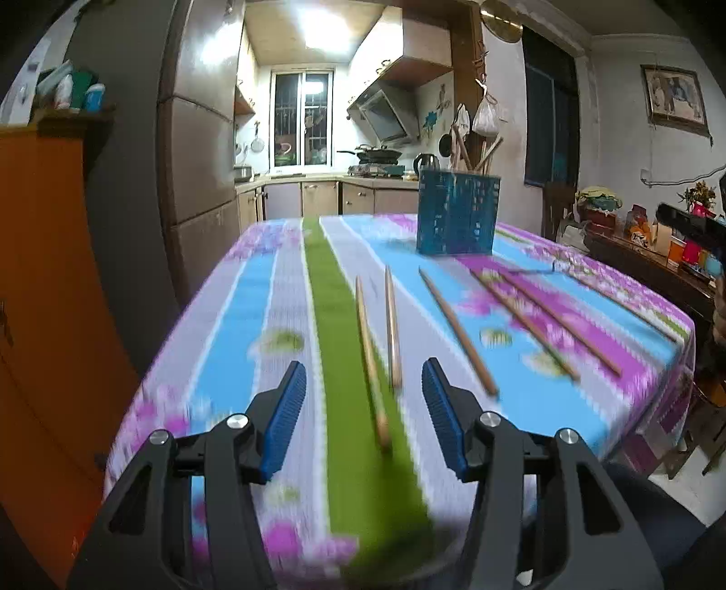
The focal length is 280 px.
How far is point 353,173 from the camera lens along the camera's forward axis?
2.331 metres

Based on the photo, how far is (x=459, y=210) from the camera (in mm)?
400

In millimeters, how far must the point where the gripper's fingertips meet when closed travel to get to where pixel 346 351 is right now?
81

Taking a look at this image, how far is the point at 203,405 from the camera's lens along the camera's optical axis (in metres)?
0.150

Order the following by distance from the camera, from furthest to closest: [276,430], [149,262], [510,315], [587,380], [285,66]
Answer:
[285,66] > [149,262] > [510,315] > [587,380] > [276,430]

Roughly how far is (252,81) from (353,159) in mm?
1555

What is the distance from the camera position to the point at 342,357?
0.666 feet

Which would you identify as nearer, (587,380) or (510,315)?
(587,380)

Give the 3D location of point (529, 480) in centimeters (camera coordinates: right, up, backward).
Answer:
(8.6, -9.3, -10.3)

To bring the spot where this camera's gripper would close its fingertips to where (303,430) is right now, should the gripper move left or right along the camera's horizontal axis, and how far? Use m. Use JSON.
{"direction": "left", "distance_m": 0.034}

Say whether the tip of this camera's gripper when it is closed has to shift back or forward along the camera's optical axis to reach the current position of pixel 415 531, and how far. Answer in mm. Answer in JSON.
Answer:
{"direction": "back", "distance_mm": 43}

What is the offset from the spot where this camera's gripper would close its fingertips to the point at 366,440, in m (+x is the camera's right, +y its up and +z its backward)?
(0.002, -0.040, -0.007)

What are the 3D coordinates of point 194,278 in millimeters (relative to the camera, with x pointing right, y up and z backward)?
(-477, 63, -678)

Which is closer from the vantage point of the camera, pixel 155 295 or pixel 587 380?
pixel 587 380

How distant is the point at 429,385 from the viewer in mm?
107

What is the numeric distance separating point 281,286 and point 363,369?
172 mm

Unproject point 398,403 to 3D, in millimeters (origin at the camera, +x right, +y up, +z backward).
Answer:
(21, -63, -162)

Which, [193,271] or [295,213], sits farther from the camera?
[295,213]

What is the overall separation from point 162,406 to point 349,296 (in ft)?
0.687

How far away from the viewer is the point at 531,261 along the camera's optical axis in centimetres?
43.2

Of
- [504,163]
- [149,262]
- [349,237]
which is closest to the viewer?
[349,237]

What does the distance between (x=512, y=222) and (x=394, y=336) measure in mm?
1731

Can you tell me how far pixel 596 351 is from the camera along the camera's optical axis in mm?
189

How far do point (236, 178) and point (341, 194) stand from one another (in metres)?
1.180

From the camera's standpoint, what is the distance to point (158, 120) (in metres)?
0.439

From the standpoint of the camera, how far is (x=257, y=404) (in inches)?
3.36

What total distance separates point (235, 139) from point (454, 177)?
129.36 inches
